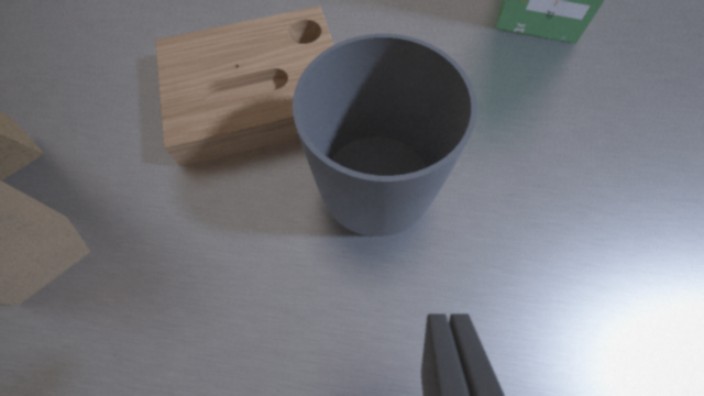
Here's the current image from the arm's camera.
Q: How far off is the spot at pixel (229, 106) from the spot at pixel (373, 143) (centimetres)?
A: 13.2
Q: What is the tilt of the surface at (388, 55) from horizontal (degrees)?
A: 88
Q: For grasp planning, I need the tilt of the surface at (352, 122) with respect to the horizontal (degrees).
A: 85
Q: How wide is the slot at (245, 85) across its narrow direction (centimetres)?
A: 2.6
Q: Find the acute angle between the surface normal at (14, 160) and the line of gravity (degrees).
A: 66
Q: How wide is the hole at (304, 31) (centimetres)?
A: 3.3
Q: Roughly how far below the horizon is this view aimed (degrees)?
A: 65
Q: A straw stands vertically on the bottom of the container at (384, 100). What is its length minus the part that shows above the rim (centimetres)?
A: 10.9
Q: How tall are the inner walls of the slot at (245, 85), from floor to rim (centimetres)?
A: 1.5
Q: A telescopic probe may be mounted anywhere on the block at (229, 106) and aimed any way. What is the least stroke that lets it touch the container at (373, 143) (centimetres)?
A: 1.3
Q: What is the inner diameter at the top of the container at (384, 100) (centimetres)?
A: 10.6
